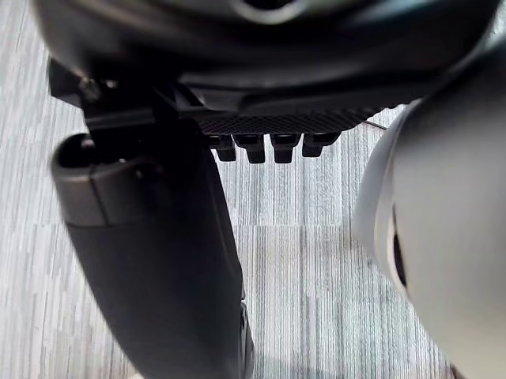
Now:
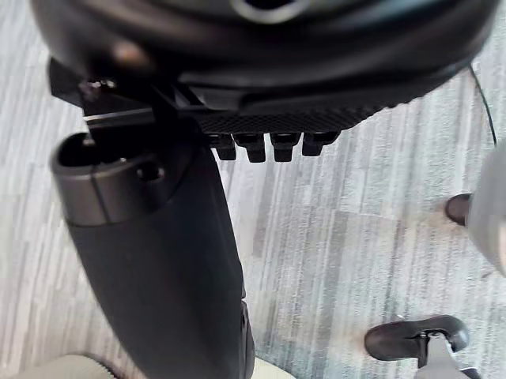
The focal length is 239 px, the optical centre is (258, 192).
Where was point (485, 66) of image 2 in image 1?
hidden
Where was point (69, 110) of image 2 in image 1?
hidden
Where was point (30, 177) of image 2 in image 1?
[35, 237]
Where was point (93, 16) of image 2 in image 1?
on the gripper
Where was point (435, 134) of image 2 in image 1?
hidden
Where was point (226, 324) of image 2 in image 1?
on the gripper
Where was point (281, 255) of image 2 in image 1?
hidden
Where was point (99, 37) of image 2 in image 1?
on the gripper
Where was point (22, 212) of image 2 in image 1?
[30, 267]
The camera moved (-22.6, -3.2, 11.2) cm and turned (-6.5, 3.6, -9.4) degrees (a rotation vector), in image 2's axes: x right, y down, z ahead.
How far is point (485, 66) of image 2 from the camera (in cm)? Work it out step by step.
In image 1: hidden, so can't triangulate
Estimated depth ≈ 49.7 cm
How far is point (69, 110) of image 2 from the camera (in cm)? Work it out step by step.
In image 1: hidden, so can't triangulate
Estimated depth ≈ 94.2 cm
